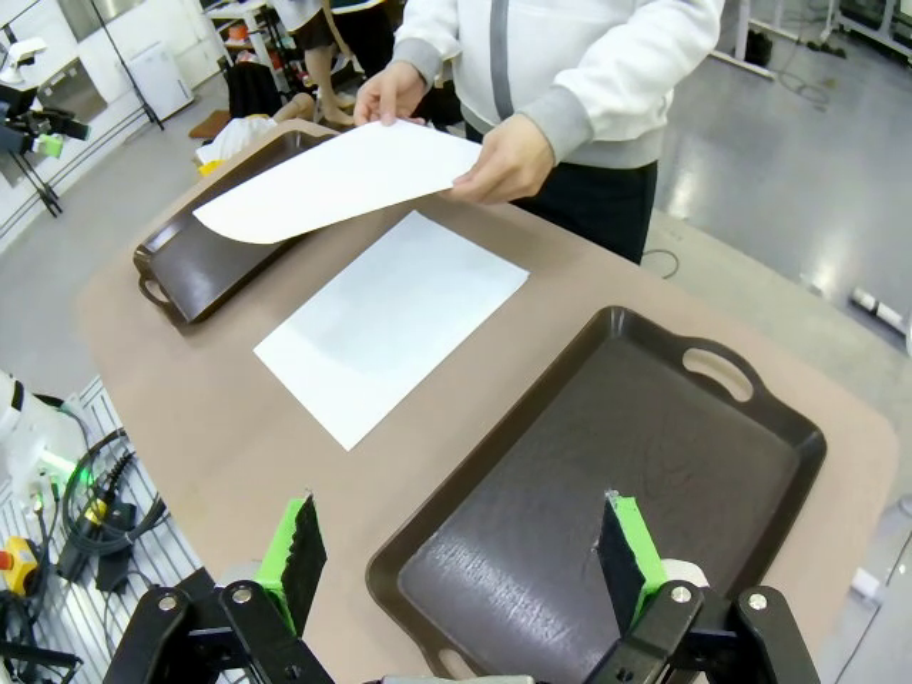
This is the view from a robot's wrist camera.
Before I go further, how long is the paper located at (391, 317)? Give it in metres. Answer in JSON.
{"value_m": 0.296}
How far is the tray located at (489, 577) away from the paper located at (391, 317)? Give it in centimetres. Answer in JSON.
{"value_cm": 32.8}
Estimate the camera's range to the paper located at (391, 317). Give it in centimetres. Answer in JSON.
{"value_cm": 61.9}
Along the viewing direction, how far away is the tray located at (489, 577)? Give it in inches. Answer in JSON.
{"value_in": 17.1}
